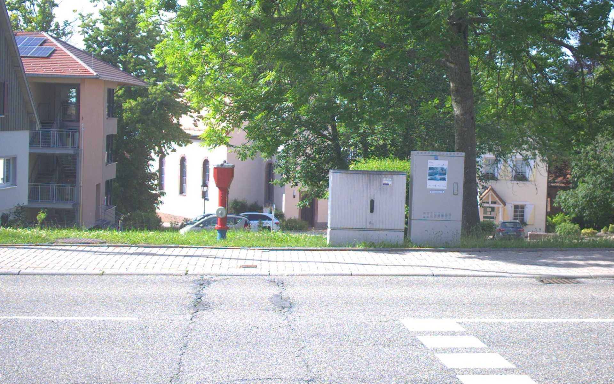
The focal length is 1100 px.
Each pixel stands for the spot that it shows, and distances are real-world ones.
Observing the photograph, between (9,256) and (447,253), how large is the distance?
606cm

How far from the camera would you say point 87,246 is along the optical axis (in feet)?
50.4

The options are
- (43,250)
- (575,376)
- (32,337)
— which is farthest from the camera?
(43,250)

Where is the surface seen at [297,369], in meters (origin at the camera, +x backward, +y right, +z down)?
(-7.94, -0.06, 1.30)

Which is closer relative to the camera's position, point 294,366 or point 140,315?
point 294,366

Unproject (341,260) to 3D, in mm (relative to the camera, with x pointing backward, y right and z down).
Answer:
(-14716, 486, 961)

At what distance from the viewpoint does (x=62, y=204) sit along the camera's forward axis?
6250 cm

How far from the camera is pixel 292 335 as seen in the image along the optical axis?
9384 mm

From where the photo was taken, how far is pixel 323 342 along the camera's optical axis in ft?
29.5

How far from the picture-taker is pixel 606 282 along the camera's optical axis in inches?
525

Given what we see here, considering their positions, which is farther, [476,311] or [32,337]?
[476,311]

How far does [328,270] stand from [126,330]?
467 cm

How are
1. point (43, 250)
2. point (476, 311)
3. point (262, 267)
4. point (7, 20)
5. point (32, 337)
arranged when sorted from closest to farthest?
point (32, 337), point (476, 311), point (262, 267), point (43, 250), point (7, 20)

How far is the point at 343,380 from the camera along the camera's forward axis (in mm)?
7576

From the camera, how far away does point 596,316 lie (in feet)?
34.8

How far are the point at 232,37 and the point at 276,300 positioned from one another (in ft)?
22.7

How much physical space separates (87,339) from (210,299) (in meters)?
2.48

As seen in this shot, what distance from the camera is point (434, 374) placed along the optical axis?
788 centimetres

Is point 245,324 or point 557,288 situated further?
point 557,288

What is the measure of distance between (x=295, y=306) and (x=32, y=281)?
141 inches

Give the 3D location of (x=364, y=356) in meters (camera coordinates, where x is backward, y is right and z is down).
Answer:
(-8.39, 0.45, 1.28)

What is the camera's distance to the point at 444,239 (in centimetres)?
1613

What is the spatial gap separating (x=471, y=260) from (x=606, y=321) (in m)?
4.60
